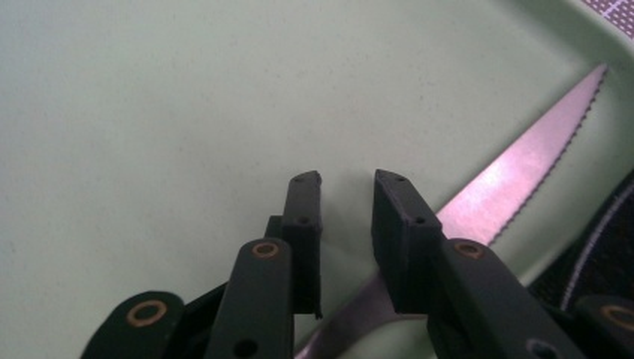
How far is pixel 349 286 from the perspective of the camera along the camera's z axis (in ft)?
0.364

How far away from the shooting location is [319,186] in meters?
0.090

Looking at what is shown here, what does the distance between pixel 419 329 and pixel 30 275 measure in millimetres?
149

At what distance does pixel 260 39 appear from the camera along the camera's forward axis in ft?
0.416

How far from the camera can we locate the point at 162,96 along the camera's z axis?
13.0 cm

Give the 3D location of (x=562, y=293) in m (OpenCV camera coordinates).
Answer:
(0.058, 0.027, 0.076)

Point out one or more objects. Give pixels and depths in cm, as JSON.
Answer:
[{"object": "serrated knife", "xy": [515, 175], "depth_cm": 10.4}]

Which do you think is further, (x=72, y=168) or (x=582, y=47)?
(x=72, y=168)

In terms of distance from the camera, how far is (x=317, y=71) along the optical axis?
12.2 cm

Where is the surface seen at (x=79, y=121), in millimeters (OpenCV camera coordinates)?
(-99, -24, 134)

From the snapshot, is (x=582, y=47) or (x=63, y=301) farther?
(x=63, y=301)

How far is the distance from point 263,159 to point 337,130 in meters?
0.029

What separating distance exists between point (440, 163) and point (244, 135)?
0.072m

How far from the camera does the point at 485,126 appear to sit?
11.0 centimetres

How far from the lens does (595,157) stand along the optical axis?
0.101m

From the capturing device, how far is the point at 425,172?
112 mm

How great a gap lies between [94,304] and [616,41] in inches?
7.83
